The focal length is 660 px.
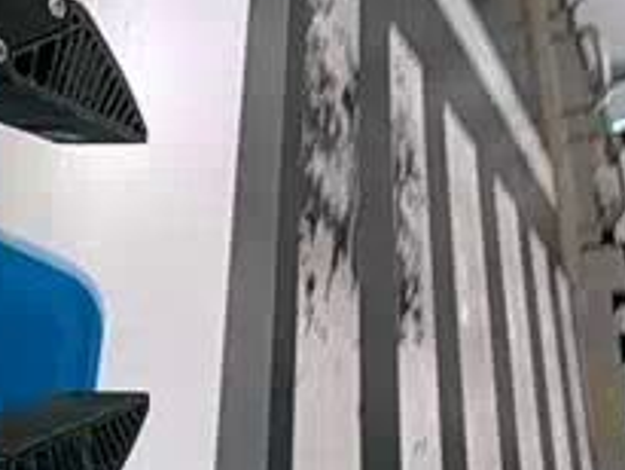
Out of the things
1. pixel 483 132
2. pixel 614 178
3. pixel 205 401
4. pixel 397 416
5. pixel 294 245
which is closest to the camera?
pixel 205 401

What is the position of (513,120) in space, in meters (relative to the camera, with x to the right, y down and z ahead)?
(1.656, -0.940, 5.360)

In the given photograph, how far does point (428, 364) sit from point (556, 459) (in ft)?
7.202

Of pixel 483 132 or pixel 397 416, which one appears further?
pixel 483 132

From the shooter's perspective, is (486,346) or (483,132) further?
(483,132)

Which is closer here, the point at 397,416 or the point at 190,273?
the point at 190,273

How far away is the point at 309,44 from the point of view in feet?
8.199

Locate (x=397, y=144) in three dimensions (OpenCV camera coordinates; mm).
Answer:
(400, -416, 3073)

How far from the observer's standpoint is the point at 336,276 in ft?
7.562

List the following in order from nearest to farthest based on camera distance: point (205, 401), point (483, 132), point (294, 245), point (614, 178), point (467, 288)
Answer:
1. point (205, 401)
2. point (294, 245)
3. point (467, 288)
4. point (483, 132)
5. point (614, 178)

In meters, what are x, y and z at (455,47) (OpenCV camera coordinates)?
(0.945, -1.230, 4.330)

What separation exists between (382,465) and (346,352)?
0.432 m

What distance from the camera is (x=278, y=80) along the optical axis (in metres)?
2.260

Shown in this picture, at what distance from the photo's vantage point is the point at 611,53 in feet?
22.235

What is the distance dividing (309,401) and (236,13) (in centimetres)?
154.0

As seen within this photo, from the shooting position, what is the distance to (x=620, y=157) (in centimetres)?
667.0

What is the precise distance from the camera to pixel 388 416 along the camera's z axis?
7.865 feet

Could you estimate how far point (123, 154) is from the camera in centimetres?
45.7

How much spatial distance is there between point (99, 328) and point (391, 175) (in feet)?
8.837

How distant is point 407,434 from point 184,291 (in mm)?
2193

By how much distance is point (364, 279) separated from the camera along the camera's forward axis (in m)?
2.488

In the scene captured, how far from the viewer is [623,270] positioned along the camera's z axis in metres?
6.394

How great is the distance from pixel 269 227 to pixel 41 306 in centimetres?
171.9
